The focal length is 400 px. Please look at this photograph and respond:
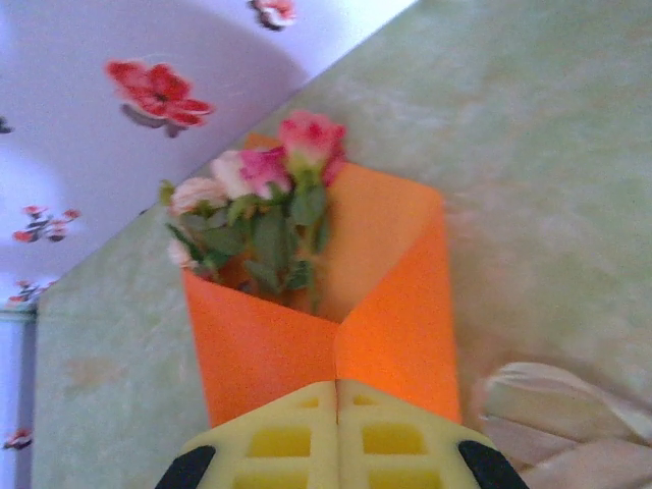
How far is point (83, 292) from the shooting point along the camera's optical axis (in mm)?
659

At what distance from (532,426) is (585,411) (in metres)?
0.036

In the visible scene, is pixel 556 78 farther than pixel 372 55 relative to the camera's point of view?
No

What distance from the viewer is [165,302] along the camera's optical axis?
531mm

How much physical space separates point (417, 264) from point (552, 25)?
0.229 m

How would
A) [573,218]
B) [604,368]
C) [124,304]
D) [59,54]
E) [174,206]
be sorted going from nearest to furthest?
[604,368], [573,218], [59,54], [174,206], [124,304]

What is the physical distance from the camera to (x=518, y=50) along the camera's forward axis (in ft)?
1.107

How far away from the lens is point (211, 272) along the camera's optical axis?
43.1 cm

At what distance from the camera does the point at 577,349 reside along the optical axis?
271mm

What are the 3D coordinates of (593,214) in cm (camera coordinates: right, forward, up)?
(19.0, 28.3, 2.2)

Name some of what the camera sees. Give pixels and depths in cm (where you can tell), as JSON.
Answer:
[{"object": "flowers", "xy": [265, 194], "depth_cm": 40.8}, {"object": "paper", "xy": [397, 306]}, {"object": "ribbon", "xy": [556, 417], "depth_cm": 26.9}]

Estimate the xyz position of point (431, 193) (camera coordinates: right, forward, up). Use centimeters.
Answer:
(9.0, 35.0, 4.6)

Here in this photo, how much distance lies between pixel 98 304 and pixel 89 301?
0.032m

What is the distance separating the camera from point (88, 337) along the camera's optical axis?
2.036 ft

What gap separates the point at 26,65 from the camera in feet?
1.216

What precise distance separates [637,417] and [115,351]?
60.2 cm

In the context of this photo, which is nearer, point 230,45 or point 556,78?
point 556,78

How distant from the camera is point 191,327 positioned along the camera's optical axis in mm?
492
